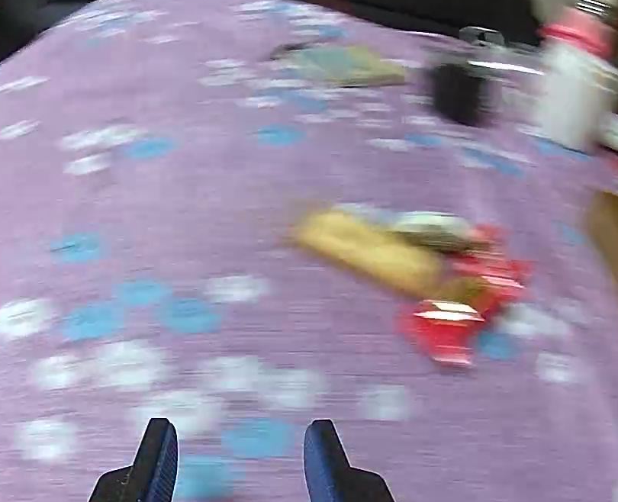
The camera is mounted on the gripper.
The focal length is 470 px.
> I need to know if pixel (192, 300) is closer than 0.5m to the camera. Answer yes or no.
Yes.
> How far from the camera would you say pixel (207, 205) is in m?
0.249
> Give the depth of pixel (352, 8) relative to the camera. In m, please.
1.311
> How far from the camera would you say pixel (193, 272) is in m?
0.211
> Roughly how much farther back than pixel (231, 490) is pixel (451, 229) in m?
0.103
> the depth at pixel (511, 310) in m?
0.239
